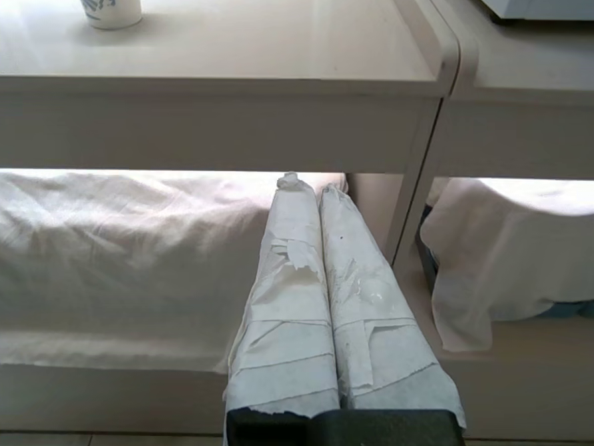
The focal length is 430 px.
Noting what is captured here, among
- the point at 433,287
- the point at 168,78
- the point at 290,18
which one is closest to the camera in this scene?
the point at 168,78

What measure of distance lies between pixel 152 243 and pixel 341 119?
39.6 centimetres

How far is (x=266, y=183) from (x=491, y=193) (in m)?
0.338

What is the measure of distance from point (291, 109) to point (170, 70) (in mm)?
106

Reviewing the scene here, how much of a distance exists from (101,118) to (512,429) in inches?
40.28

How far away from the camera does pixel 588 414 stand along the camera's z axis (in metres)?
0.900

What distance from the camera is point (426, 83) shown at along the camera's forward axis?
1.183ft

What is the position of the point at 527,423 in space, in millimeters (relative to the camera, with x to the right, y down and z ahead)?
(495, 430, 937)

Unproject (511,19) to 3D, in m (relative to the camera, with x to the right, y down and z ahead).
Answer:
(0.224, -0.213, 0.462)

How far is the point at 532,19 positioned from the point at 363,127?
0.759ft

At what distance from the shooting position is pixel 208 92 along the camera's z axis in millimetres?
362

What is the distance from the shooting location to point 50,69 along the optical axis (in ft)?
1.160

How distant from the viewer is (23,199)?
67.9 cm

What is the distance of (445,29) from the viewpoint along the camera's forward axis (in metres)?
0.367

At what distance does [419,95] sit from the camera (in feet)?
1.209

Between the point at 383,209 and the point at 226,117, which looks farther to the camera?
the point at 383,209

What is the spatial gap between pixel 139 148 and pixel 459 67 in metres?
0.290

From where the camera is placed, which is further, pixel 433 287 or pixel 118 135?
pixel 433 287

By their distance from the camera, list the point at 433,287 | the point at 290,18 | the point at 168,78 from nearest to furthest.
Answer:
1. the point at 168,78
2. the point at 290,18
3. the point at 433,287

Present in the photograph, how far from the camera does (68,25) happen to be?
1.384 ft

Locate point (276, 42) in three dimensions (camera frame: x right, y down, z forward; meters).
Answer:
(-0.020, -0.168, 0.404)

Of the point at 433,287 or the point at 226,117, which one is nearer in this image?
the point at 226,117

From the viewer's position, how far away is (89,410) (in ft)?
2.848
